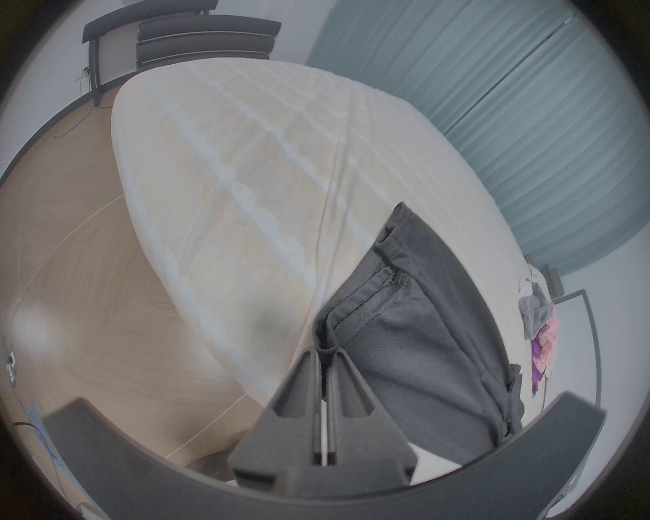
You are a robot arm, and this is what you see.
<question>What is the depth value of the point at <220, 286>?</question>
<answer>The camera is 3.9 inches from the point at <220, 286>.</answer>
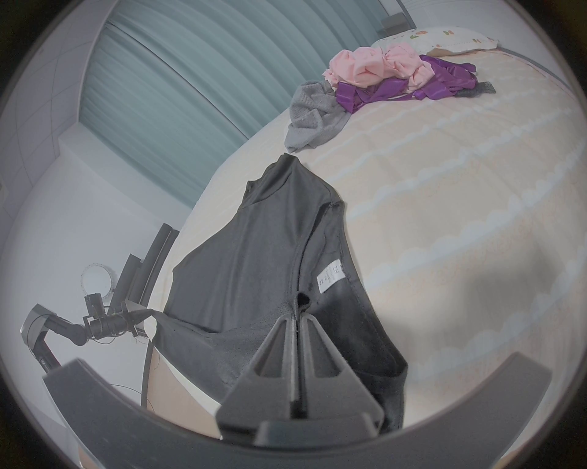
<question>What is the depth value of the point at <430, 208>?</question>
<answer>The camera is 4.5 inches from the point at <430, 208>.</answer>
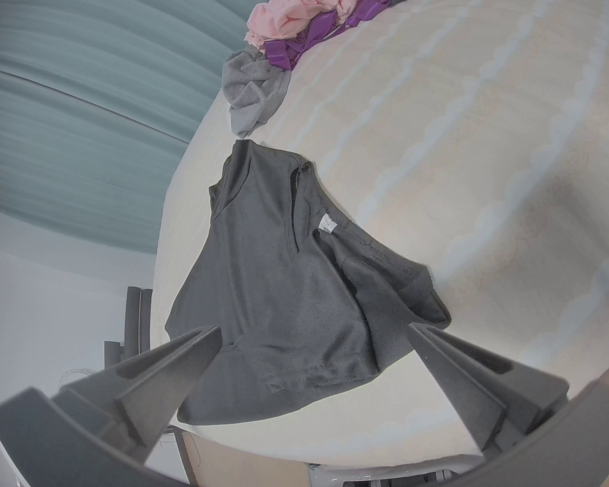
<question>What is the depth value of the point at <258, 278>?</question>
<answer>The camera is 9.7 inches from the point at <258, 278>.</answer>
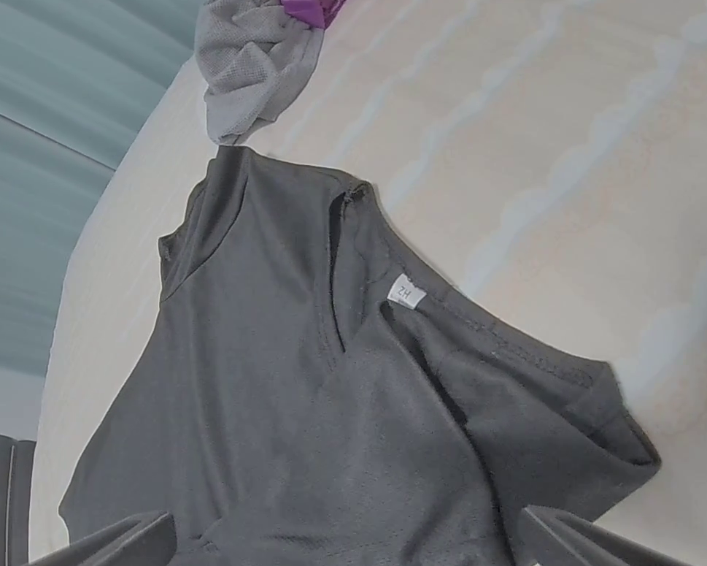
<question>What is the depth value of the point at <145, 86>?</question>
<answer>The camera is 50.7 inches from the point at <145, 86>.</answer>
